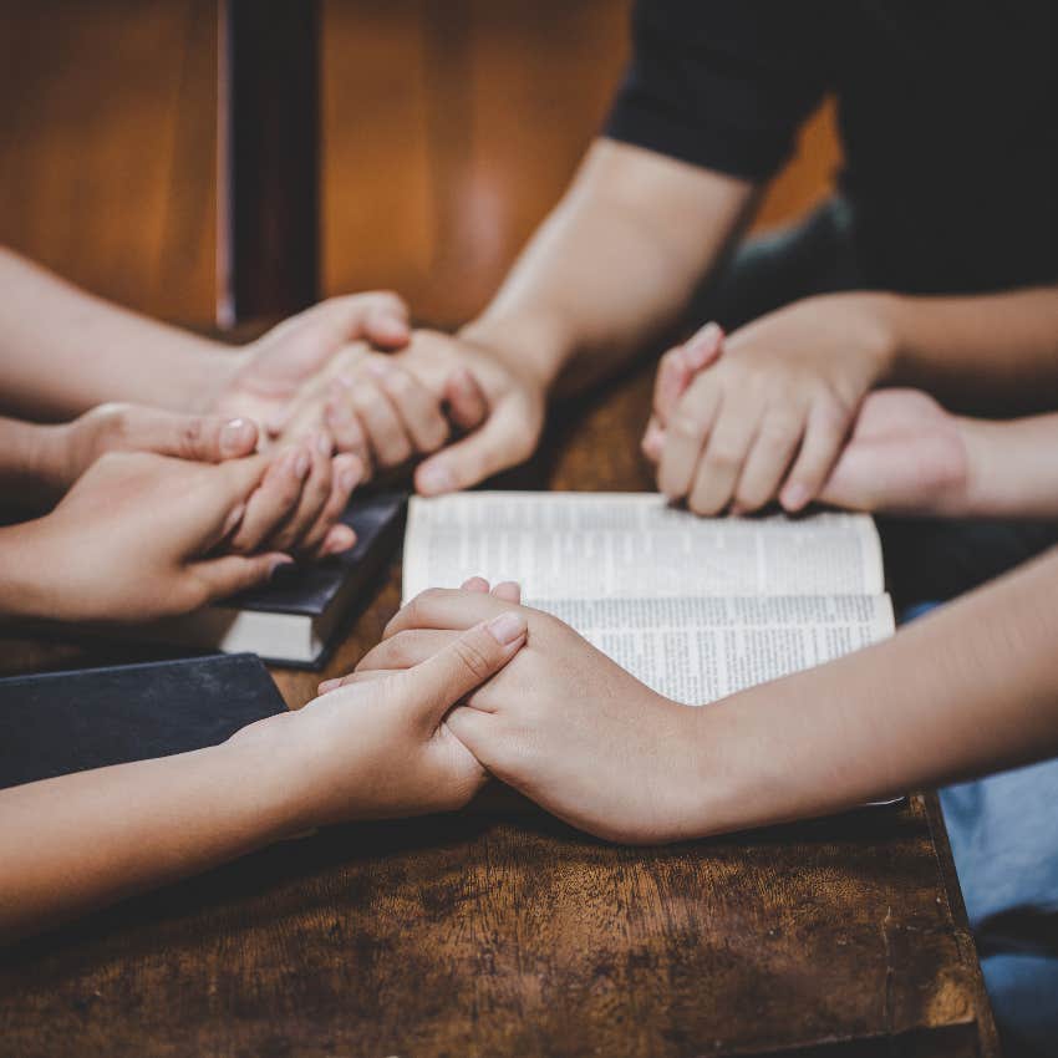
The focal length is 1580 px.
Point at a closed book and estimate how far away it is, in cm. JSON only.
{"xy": [296, 598], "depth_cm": 70.5}
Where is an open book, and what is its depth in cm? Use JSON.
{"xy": [665, 581], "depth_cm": 71.3}
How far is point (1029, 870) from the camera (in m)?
0.680
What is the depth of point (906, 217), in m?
1.068
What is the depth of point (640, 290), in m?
0.991
